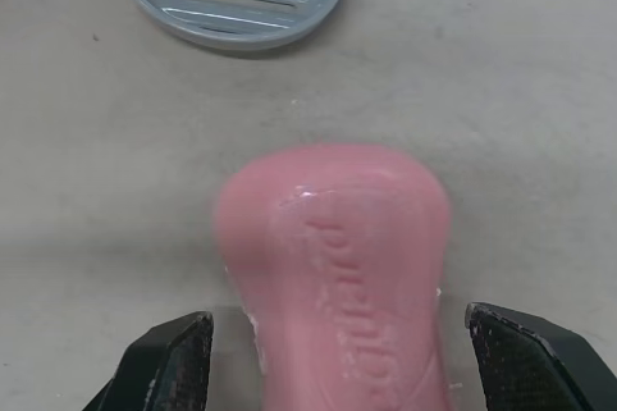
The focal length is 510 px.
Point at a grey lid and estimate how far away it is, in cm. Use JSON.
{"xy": [236, 9], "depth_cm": 13.7}
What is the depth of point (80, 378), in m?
0.115
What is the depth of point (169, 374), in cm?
7.5
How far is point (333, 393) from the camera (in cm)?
8.5
